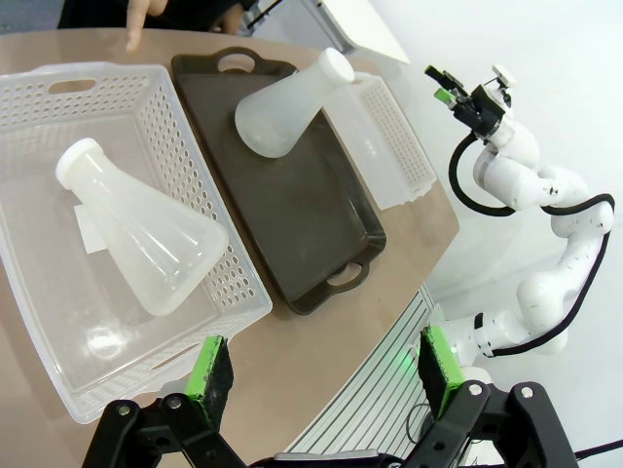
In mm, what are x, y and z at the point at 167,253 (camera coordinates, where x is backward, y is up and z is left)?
(-272, -11, 117)

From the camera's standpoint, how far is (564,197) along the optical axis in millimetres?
704

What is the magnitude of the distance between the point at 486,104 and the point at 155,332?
2.212 ft

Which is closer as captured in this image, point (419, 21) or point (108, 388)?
point (108, 388)

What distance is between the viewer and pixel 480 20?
123.6 centimetres

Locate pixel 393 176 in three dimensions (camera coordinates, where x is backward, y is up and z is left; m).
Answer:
(-0.666, 0.121, -0.160)

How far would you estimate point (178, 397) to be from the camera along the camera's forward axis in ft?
0.313

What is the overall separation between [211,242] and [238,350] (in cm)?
14.3

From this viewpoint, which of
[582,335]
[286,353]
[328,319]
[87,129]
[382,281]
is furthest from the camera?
[582,335]

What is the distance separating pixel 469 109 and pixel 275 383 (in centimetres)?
58.1

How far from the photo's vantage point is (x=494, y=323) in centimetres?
81.6

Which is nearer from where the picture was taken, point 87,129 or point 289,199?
point 87,129

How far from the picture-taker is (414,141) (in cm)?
79.8

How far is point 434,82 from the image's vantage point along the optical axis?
1466 mm

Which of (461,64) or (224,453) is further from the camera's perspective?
(461,64)

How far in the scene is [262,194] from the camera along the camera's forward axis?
48.0cm

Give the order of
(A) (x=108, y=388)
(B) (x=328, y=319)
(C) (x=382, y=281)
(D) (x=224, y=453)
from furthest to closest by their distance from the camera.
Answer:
1. (C) (x=382, y=281)
2. (B) (x=328, y=319)
3. (A) (x=108, y=388)
4. (D) (x=224, y=453)

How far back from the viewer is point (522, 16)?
1.117 meters

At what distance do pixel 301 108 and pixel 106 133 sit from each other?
24.5 cm

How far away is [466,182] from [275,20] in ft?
4.724

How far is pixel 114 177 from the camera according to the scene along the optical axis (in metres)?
0.275

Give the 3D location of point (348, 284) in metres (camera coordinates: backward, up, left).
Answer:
(-0.503, -0.065, -0.053)

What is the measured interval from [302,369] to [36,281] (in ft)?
1.052
